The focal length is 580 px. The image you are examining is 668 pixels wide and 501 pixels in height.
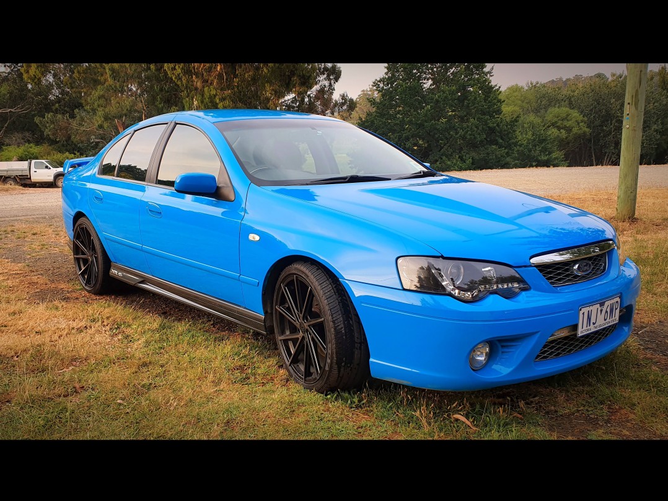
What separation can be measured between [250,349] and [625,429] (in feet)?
7.43

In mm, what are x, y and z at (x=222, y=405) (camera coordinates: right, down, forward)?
(-592, 818, 3064)

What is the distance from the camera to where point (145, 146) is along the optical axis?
4.59 metres

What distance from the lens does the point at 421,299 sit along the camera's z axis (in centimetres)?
261

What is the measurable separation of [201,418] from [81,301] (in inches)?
109

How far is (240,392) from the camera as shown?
324 centimetres

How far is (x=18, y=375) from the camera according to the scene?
138 inches

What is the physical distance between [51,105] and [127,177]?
146 feet

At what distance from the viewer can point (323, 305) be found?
2.95 m

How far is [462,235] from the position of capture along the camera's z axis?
8.99ft

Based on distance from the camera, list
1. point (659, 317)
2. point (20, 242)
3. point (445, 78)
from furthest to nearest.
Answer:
point (445, 78) > point (20, 242) > point (659, 317)

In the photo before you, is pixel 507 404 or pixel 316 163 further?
pixel 316 163

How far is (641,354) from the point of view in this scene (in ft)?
12.1

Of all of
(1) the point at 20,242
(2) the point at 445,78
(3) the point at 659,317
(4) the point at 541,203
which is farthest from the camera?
(2) the point at 445,78

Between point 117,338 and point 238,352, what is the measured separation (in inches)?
38.8

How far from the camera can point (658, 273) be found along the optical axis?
546cm

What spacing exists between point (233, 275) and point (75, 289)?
276 centimetres

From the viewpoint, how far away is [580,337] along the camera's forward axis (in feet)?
9.52

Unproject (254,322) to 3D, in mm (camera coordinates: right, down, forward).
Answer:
(-482, 437, 3506)

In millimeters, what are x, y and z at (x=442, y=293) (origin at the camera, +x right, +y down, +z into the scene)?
(486, 193, 2590)

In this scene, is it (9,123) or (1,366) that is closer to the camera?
(1,366)

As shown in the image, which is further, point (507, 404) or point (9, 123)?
point (9, 123)

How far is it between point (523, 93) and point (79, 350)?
65.6 m
